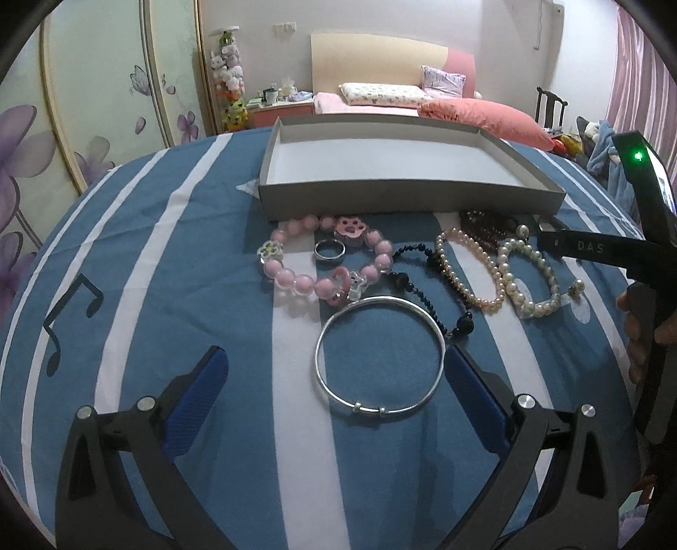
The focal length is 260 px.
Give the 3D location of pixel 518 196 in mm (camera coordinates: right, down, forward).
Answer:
(176, -77, 200)

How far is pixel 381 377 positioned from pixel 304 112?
1968 millimetres

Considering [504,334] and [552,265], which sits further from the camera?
[552,265]

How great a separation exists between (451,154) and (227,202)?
11.48 inches

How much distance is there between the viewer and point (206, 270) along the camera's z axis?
0.17 metres

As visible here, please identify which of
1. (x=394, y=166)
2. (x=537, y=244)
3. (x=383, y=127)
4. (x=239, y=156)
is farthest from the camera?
(x=383, y=127)

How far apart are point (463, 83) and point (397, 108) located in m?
0.94

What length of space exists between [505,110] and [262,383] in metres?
1.63

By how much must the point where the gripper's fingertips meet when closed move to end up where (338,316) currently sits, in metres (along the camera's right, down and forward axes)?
(0.001, -0.012, 0.015)

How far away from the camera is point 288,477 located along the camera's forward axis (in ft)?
0.29

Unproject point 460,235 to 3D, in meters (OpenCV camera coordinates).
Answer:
(0.097, -0.033, 0.188)

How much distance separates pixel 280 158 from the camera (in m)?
0.28

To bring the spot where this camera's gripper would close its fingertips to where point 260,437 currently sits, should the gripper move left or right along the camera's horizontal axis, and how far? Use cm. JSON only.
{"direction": "left", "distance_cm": 3.6}

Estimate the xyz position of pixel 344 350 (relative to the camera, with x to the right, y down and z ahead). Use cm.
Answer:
(0.4, 3.9, 13.4)

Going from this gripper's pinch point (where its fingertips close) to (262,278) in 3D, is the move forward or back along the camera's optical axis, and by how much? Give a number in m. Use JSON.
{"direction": "forward", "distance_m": 0.034}

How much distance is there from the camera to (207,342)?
5.26 inches

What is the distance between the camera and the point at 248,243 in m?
0.19

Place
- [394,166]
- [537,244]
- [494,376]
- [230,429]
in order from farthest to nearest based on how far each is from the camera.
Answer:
[394,166] → [537,244] → [230,429] → [494,376]

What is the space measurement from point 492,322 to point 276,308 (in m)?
0.13

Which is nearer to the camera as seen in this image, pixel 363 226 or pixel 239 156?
pixel 363 226

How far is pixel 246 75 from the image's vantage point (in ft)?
5.09

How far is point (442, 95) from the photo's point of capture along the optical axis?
5.295 feet

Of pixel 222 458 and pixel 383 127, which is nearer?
pixel 222 458

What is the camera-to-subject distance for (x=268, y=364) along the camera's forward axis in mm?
127

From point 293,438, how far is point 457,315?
0.12m

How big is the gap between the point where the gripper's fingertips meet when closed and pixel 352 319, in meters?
0.02

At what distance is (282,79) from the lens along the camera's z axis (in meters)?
1.60
